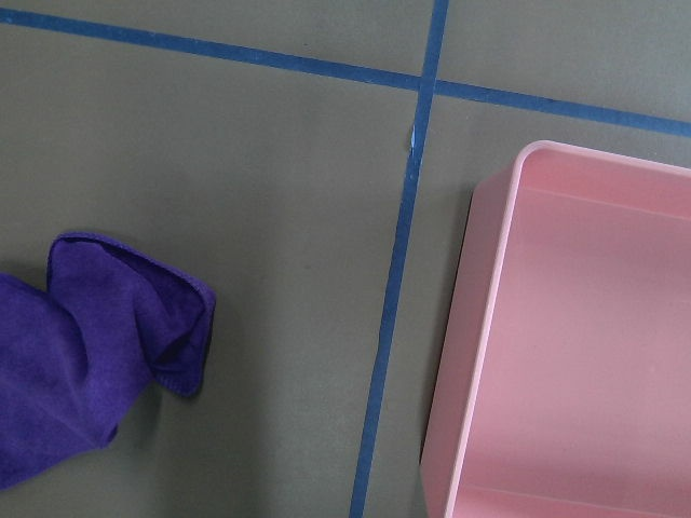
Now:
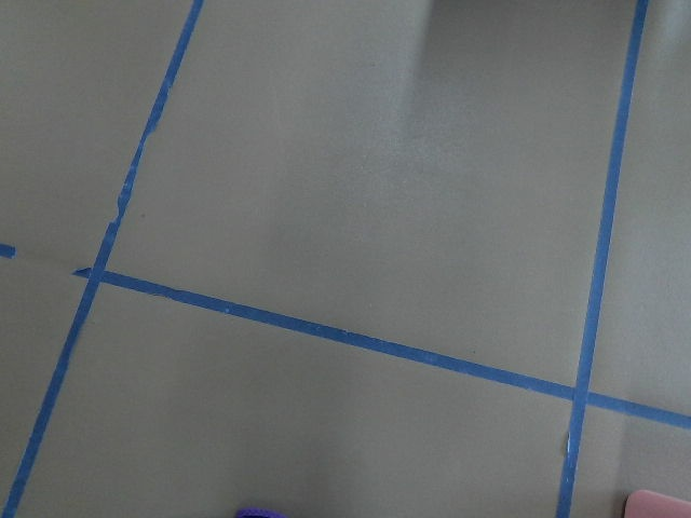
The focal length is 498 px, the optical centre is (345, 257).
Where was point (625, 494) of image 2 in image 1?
[472, 185]
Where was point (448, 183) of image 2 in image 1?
out of view
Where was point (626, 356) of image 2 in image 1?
[480, 36]
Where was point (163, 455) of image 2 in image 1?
out of view
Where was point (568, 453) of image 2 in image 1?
[412, 148]
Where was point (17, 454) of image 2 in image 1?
out of view
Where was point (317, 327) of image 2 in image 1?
[119, 31]
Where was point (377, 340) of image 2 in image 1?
[191, 40]
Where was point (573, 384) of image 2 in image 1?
[419, 73]
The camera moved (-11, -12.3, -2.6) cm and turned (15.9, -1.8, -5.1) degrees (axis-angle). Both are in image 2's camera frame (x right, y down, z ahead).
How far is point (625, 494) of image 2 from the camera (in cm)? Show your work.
Same point in image 1: (472, 185)
Lens distortion: small
With the camera's turn undone = (472, 185) rotated by (-15.9, 1.8, 5.1) degrees = (489, 336)
Disparity in y = 336 − 494 = -158 px
Pixels from centre = 336 − 257 = 79 px
Depth = (focal length × move down − pixels from centre × move ahead) / disparity = (498 × (-12.3) − 79 × (-2.6)) / (-158) = (-6125.4 − (-205.4)) / (-158) = -5920 / (-158) = 37.5 cm
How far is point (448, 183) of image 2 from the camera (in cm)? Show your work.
Same point in image 1: out of view, so can't triangulate
Depth by eye ≈ 42.4 cm
